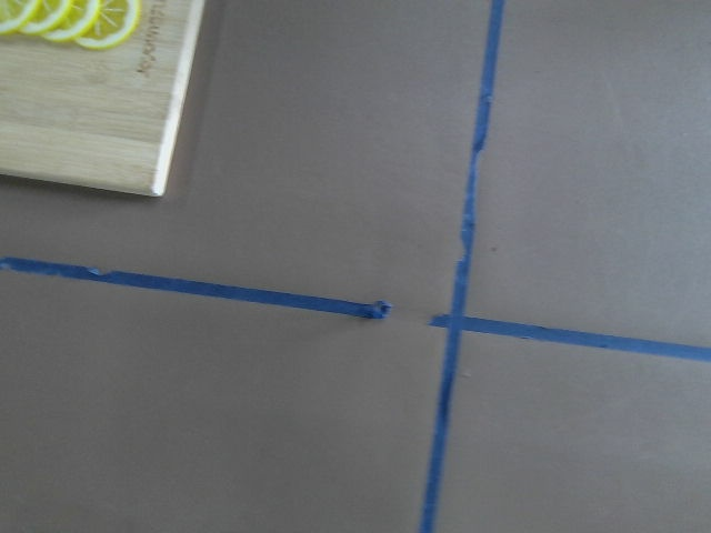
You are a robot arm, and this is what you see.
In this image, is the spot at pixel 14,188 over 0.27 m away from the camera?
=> Yes.
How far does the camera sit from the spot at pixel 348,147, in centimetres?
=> 39 cm.
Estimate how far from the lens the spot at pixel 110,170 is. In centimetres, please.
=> 37 cm.
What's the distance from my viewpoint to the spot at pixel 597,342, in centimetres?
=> 38 cm.
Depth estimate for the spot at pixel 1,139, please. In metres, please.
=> 0.38 m.
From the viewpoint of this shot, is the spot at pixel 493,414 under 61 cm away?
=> Yes.
